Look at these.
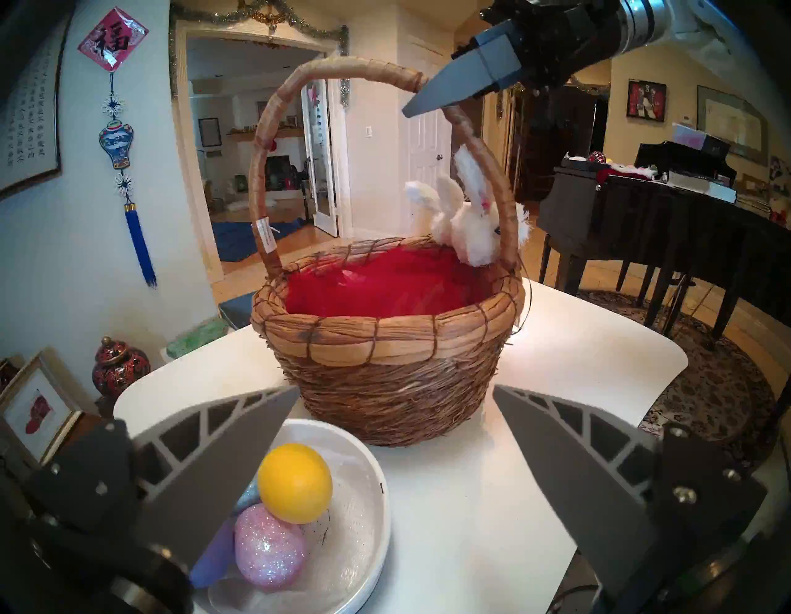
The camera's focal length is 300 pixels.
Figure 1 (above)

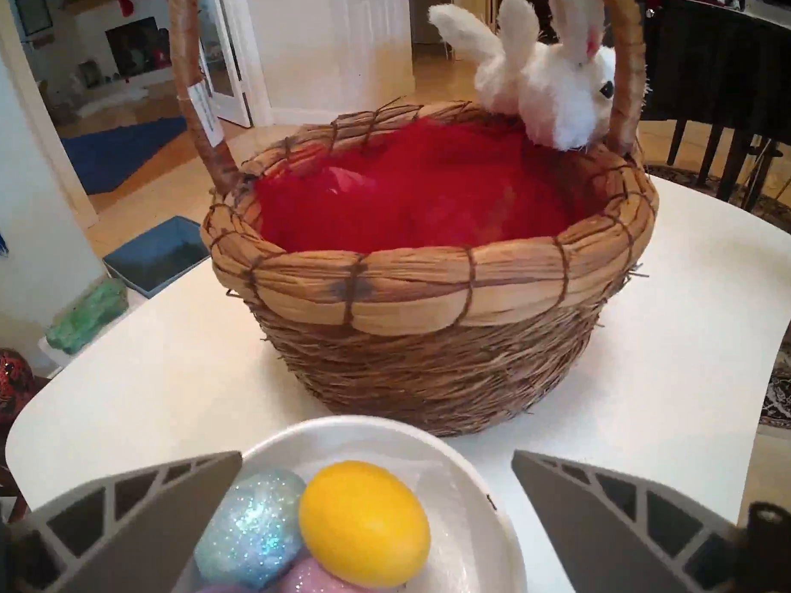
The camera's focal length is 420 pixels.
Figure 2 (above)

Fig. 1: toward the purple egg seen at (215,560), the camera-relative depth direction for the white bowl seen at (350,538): closer
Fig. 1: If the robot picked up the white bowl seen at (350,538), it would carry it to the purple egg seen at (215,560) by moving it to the left in the frame.
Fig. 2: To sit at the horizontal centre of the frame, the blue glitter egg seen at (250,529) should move right.
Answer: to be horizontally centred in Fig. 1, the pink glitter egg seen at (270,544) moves right.
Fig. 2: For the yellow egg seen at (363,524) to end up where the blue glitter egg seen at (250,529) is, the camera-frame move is 0.043 m to the left, 0.012 m down and 0.020 m forward.
